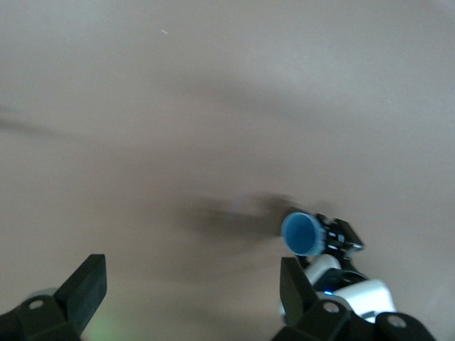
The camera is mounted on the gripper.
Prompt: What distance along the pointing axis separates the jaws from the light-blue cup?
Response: 0.362m

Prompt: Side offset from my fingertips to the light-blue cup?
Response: 0.173m to the right

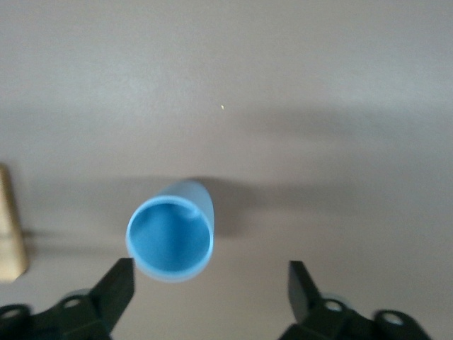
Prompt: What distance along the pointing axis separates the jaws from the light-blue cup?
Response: 0.154m

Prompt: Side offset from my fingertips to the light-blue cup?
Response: 0.057m to the left

